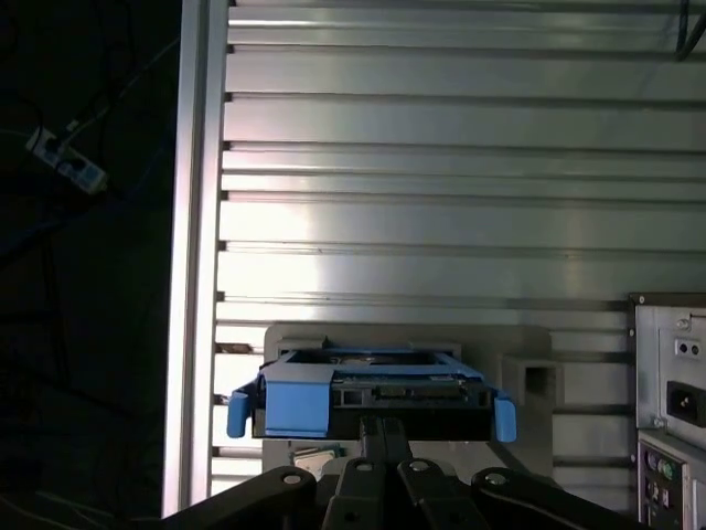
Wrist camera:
### Out of the disk seen at (375, 393) and point (131, 160), which one is the farther away?
Point (131, 160)

### Estimate, in the real 3D scene, the distance from point (648, 274) to the disk seen at (375, 393). Report lengths in centimetres.
About 27cm

### Say the depth of point (648, 274). Report lengths in centimetres.
About 34cm

### Where along the depth axis is point (457, 210), counting from the camera (centimetres)?
About 34cm

